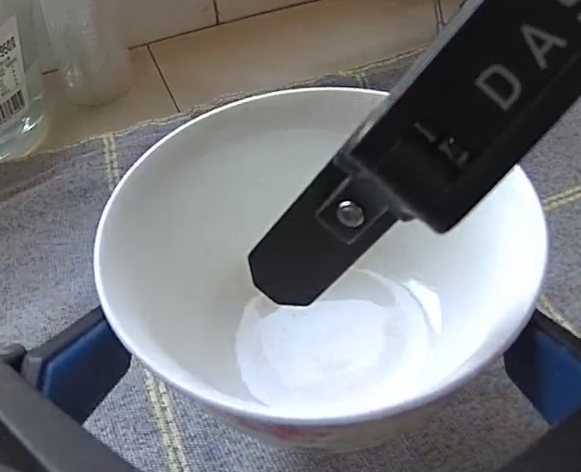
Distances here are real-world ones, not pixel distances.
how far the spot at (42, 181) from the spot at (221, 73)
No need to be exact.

140 millimetres

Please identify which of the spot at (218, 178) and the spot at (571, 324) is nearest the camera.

the spot at (218, 178)

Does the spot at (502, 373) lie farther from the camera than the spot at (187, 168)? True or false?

true

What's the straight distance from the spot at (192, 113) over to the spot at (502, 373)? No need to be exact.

228 millimetres

